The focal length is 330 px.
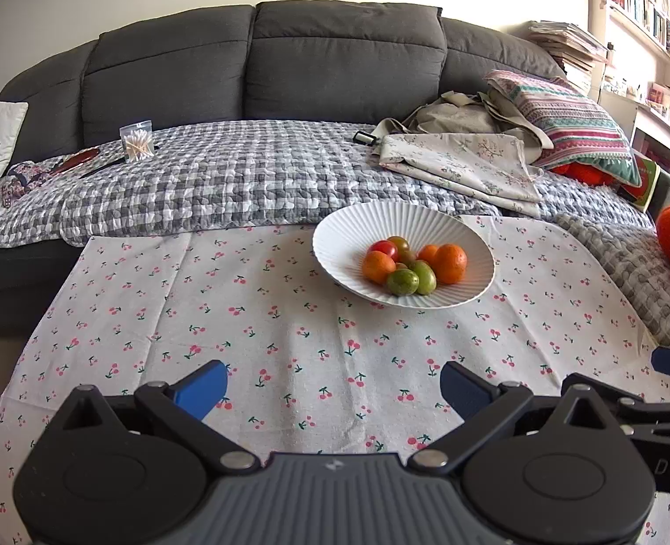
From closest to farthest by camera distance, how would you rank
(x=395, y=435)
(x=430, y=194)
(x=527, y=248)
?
(x=395, y=435), (x=527, y=248), (x=430, y=194)

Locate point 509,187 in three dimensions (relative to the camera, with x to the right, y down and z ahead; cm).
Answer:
(31.9, -15.7, 52.5)

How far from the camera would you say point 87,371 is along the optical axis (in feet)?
0.82

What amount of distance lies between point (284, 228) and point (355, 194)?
0.12 m

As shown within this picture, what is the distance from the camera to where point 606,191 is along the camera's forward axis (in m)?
0.62

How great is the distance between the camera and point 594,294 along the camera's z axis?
348 mm

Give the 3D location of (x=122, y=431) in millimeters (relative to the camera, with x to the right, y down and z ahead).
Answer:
(-51, 37, 60)

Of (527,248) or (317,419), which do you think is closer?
(317,419)

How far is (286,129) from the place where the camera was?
75.4 centimetres

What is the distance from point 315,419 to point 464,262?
0.723 ft

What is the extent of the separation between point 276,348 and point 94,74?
1141mm

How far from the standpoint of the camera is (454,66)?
2.744 ft

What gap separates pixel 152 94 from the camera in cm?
77.4

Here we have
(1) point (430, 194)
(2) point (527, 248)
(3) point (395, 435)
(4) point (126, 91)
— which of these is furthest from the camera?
(4) point (126, 91)

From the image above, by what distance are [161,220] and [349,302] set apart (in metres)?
0.31

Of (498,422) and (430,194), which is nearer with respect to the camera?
(498,422)

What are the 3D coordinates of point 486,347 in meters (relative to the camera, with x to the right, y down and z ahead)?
(0.153, 0.075, 0.300)

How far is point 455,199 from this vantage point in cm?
50.6

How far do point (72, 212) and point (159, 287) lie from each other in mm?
271

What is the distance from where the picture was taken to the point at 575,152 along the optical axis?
1.786 ft

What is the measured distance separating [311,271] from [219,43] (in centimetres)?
84.9

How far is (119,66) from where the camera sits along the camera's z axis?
73.4 cm

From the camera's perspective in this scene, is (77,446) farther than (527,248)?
No
